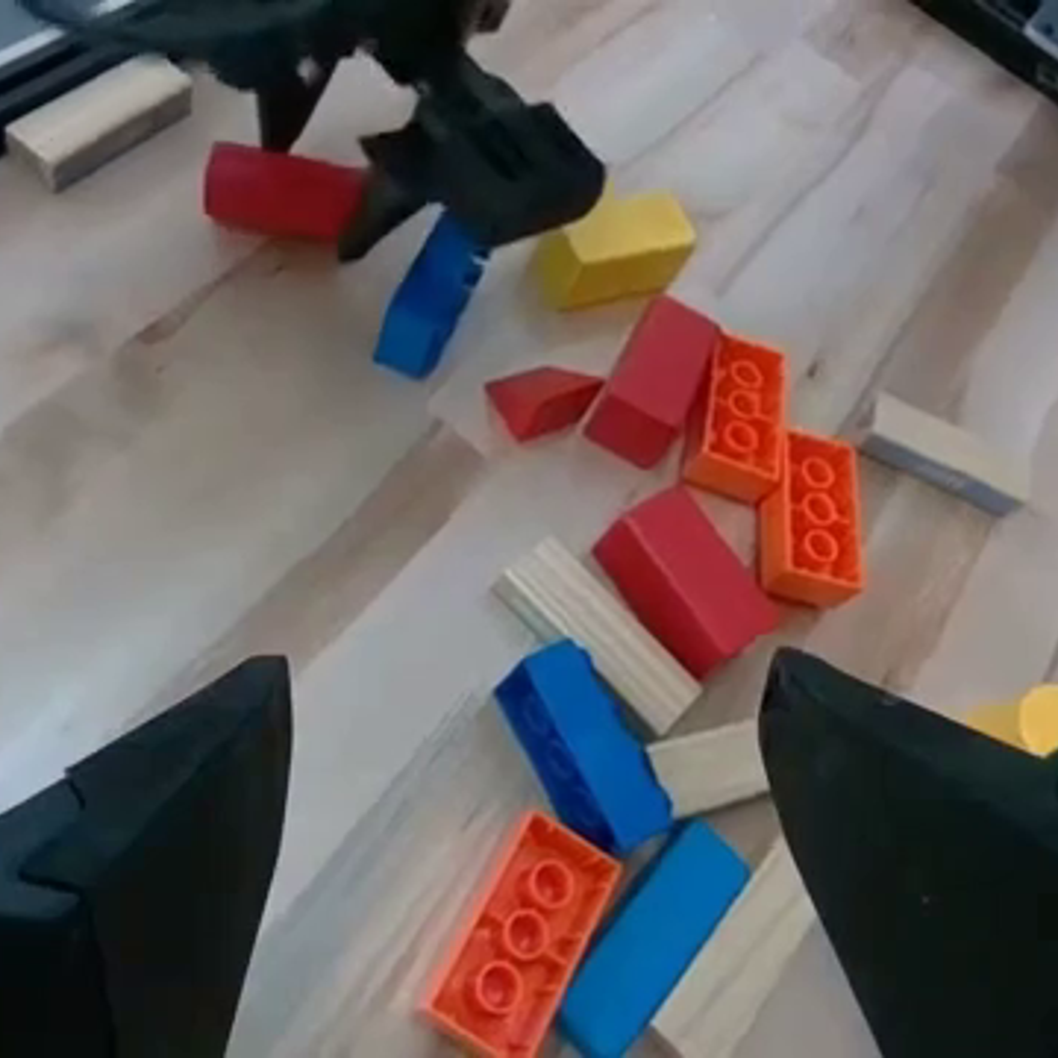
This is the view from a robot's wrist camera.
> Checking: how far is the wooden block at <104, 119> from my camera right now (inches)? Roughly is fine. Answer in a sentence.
Seen from the camera, the wooden block at <104, 119> lies at a depth of 15 in.
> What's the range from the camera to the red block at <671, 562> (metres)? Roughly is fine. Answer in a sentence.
The red block at <671, 562> is at a depth of 0.33 m.
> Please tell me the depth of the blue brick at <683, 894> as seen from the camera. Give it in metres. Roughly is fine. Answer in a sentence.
In this image, the depth of the blue brick at <683, 894> is roughly 0.29 m.
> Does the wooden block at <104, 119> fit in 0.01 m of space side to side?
No.
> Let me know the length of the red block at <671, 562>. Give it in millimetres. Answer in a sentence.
The longest visible dimension of the red block at <671, 562> is 60 mm.
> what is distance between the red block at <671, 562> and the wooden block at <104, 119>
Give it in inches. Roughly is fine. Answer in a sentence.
The distance of the red block at <671, 562> from the wooden block at <104, 119> is about 11 in.
